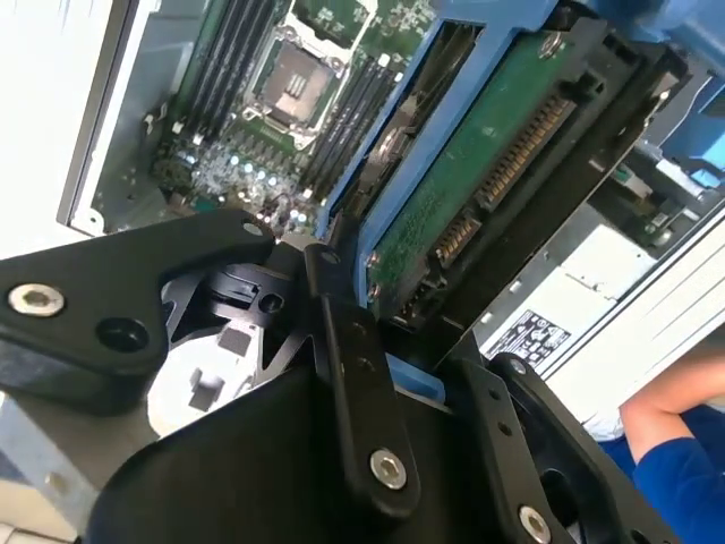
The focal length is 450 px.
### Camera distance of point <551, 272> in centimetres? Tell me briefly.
Roughly 35.2 centimetres.

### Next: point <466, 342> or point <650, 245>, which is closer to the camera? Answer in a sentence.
That would be point <466, 342>.

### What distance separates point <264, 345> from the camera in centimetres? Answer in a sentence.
That's 11.0 centimetres.

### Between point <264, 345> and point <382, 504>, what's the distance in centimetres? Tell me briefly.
About 5.8 centimetres.

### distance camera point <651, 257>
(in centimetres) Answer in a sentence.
It's roughly 34.4 centimetres from the lens.

